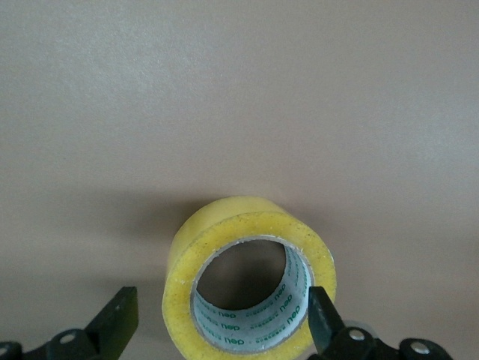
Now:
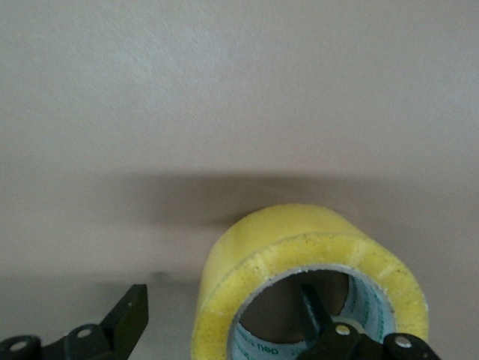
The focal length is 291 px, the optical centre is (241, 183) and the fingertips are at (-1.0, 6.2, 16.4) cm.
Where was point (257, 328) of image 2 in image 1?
[216, 296]
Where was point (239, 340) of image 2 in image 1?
[202, 308]
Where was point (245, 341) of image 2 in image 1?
[208, 310]
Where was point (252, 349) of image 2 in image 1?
[214, 315]
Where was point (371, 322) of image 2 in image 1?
[300, 279]
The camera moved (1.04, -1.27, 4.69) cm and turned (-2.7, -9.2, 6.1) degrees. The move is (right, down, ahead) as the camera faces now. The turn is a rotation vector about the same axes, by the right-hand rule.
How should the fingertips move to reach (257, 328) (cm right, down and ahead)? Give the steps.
Same point in image 1: (216, 296)
Lens distortion: small
With the camera's turn undone = (216, 296) rotated by (2.7, 9.2, -6.1) degrees = (274, 280)
Disparity in y = 280 - 328 = -48 px
Pixels from centre = 280 - 183 = 97 px
Depth = (focal length * move down - pixels from centre * move ahead) / disparity = (291 * (-1.27) - 97 * 4.69) / (-48) = (-369.57 - 454.93) / (-48) = -824.5 / (-48) = 17.2 cm
Right of the camera = (x - centre x) * depth / focal length = (257 - 241) * 17.2 / 291 = 0.9 cm
Down from the camera = (y - centre y) * depth / focal length = (328 - 183) * 17.2 / 291 = 8.6 cm
From the fingertips = (right, down, depth) - fingertips = (0.9, 8.6, 17.2) - (-1.0, 6.2, 16.4) = (1.9, 2.4, 0.8) cm
Would the fingertips close on that exact spot? no
